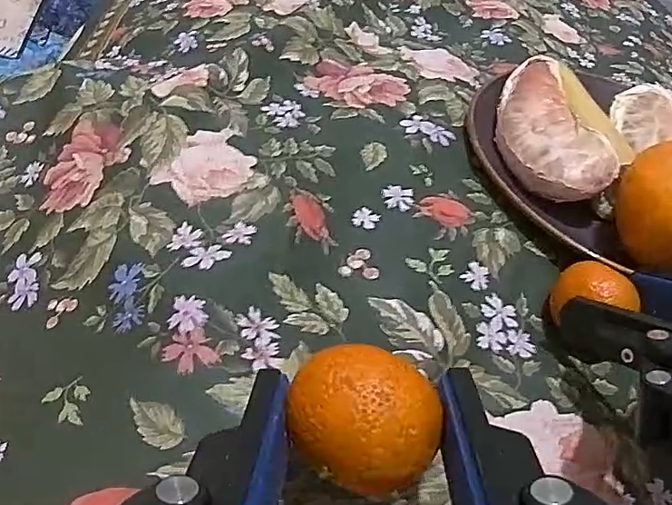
Left/right direction to push the floral cloth at <60, 279> to the large orange at <363, 414>: right.
the depth move for the floral cloth at <60, 279> to reach the large orange at <363, 414>, relative to the camera, is closer
Sliding the brown round plate at <559, 226> over to the large orange at <363, 414> would move it in the image in this vertical direction: down.
